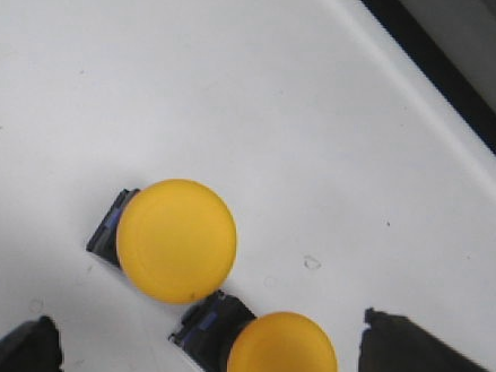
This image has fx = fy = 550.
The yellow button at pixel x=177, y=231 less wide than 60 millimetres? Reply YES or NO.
YES

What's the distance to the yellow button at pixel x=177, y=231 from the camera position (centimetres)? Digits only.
17.2

